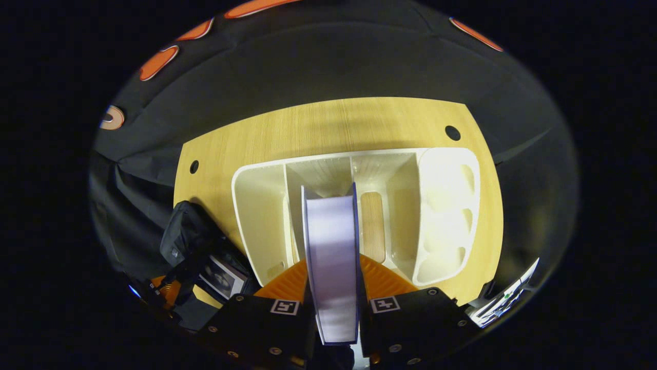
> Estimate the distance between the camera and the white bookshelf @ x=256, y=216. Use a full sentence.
The estimated depth of the white bookshelf @ x=256, y=216 from the camera is 26 cm.
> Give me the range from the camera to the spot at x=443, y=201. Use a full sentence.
In camera coordinates, the spot at x=443, y=201 has a depth of 18 cm.
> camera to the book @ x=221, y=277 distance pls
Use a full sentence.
The estimated depth of the book @ x=221, y=277 from the camera is 32 cm.
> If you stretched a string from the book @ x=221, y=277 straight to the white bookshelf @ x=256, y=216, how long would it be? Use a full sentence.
The segment joining the book @ x=221, y=277 and the white bookshelf @ x=256, y=216 has a length of 30 cm.
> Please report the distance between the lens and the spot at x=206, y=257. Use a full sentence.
The spot at x=206, y=257 has a depth from the camera of 33 cm.
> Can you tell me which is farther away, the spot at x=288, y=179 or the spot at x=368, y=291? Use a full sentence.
Between the spot at x=288, y=179 and the spot at x=368, y=291, the one lying at greater depth is the spot at x=288, y=179.
